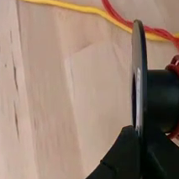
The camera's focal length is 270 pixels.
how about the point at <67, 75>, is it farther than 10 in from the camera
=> no
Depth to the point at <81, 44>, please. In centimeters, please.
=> about 21.6 cm
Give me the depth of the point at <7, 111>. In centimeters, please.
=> about 24.8 cm
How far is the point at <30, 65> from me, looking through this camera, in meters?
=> about 0.242 m
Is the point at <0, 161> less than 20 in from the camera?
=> yes
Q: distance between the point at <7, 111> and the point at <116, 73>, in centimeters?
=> about 11.1 cm
